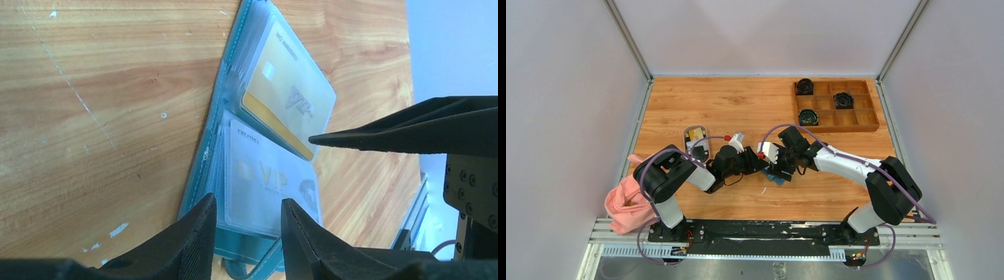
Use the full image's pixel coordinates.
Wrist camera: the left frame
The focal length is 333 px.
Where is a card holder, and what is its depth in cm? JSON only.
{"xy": [216, 139], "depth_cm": 16.8}
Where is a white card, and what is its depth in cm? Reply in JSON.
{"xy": [266, 182], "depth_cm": 18.7}
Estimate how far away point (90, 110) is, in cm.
12.5
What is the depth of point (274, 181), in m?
0.19
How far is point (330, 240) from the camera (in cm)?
9.5
